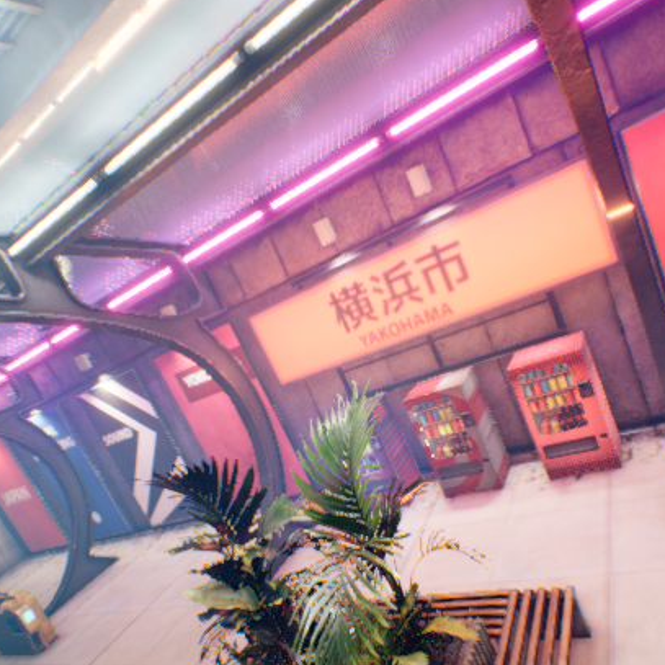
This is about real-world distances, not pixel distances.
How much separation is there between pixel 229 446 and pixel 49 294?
602 cm

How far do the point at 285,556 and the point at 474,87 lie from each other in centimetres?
841

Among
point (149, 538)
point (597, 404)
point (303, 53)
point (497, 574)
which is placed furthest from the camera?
point (149, 538)

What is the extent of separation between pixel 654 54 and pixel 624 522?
20.1 ft

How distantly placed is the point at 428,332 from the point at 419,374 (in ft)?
3.32

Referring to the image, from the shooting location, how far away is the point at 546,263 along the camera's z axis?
827 cm

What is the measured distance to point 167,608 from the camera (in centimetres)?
993

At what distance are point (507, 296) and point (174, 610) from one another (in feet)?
28.2

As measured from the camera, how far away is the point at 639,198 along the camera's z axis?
765 centimetres

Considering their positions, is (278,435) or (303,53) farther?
(278,435)

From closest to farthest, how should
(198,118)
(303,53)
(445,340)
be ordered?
(303,53), (198,118), (445,340)

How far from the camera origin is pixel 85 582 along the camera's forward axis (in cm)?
1332

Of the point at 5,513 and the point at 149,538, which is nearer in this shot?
the point at 149,538

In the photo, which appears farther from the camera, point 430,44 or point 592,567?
point 430,44

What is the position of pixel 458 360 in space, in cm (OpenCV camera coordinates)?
(233, 56, 960)

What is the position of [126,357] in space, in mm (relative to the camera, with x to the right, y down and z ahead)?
(-5196, 704, 13406)

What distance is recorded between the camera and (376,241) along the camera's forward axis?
9588mm

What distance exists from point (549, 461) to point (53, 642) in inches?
435

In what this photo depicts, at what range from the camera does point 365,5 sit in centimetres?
490

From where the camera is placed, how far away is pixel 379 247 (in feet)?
31.8

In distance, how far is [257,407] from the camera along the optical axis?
10.6 meters

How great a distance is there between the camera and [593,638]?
4.98 m

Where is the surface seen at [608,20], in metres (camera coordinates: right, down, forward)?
(3.22, -3.55, 6.58)
